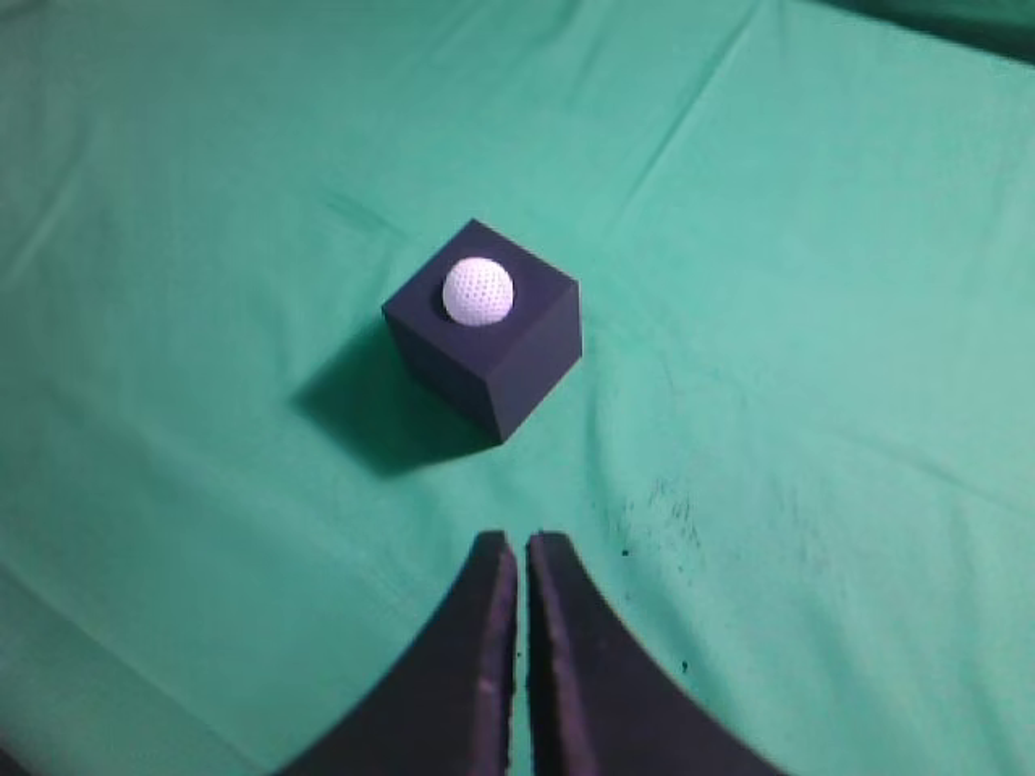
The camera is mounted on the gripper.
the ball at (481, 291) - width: 4.0 centimetres.
